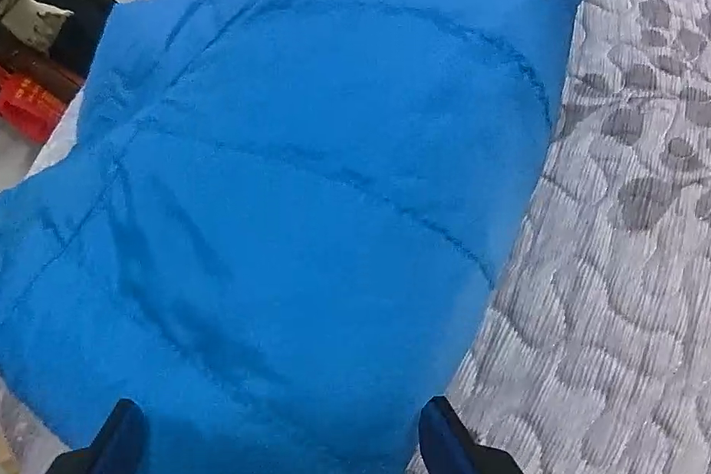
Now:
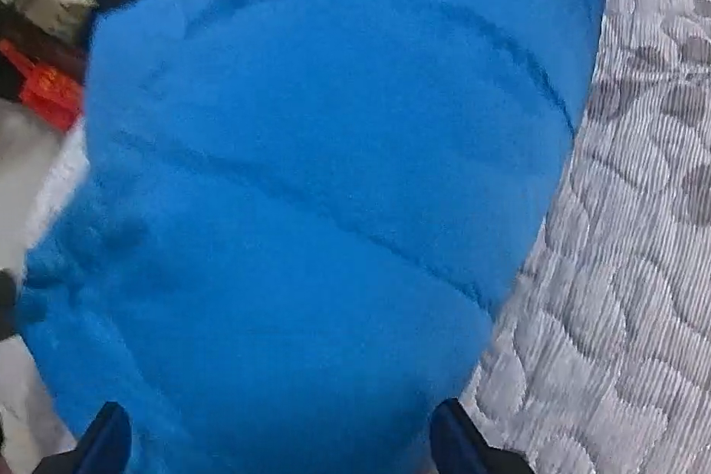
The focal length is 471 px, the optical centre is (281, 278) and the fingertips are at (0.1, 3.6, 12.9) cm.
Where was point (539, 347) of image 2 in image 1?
[487, 339]
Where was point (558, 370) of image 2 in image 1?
[504, 359]
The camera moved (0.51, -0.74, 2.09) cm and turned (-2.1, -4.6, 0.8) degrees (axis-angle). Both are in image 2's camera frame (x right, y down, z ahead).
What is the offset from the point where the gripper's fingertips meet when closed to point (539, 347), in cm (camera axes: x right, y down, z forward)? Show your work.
Same point in image 1: (487, 339)
Lens distortion: too large to triangulate
Estimated depth ≈ 14.5 cm
Right of the camera ≈ 9.0 cm
Down from the camera ≈ 2.4 cm
Offset = (right, down, depth) - fingertips = (9.0, 2.4, 14.5) - (0.1, 3.6, 12.9) = (8.9, -1.2, 1.6) cm
Would closing now pinch that exact spot? no
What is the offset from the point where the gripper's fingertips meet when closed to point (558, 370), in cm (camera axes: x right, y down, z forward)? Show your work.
Same point in image 1: (504, 359)
Lens distortion: too large to triangulate
Estimated depth ≈ 13.7 cm
Right of the camera ≈ 9.3 cm
Down from the camera ≈ 3.1 cm
Offset = (right, down, depth) - fingertips = (9.3, 3.1, 13.7) - (0.1, 3.6, 12.9) = (9.2, -0.5, 0.8) cm
Would closing now pinch that exact spot? no
